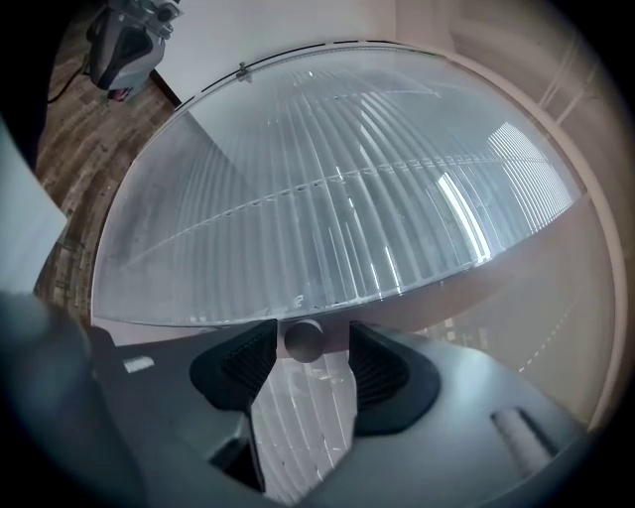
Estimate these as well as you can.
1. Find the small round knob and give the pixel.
x=303, y=340
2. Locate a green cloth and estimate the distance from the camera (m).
not visible
